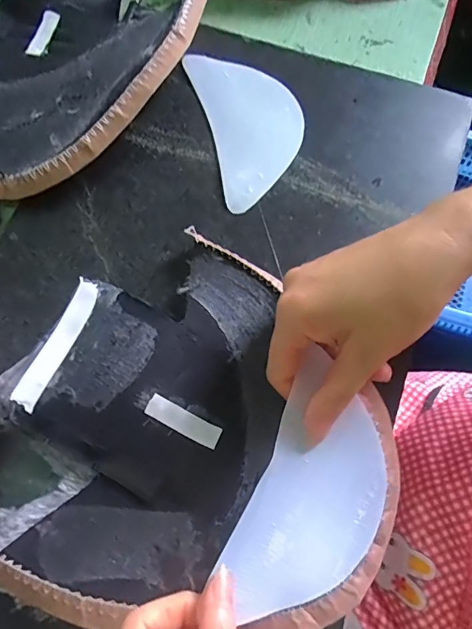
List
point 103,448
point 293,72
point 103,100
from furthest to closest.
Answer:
point 293,72 > point 103,100 > point 103,448

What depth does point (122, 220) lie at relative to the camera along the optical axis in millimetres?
331

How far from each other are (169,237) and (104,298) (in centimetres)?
7.9

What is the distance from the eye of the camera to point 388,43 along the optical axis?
1.348 ft

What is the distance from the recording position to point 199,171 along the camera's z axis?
13.52 inches

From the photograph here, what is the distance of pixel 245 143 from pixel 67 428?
241 millimetres

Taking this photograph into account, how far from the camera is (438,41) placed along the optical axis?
0.416m

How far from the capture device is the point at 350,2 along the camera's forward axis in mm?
425

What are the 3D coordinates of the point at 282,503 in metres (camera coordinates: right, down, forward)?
(0.025, 0.103, 0.247)

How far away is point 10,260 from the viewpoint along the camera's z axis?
321 millimetres

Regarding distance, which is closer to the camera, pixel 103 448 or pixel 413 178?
pixel 103 448

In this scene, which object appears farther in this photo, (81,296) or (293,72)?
(293,72)

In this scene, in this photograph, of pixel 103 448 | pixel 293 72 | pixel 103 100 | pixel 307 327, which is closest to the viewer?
pixel 307 327

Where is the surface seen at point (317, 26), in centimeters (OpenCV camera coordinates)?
(7.4, -26.5, 41.6)

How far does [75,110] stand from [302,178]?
0.566 ft

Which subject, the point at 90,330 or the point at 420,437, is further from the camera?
the point at 420,437

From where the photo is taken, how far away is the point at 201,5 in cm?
35.5

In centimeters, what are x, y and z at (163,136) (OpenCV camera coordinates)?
(-5.7, -13.9, 35.4)

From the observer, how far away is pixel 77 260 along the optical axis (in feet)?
1.049

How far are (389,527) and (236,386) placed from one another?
12.0 cm

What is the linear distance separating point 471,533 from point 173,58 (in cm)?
39.2

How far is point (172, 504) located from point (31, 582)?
0.081 m

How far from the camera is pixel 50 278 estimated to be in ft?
1.038
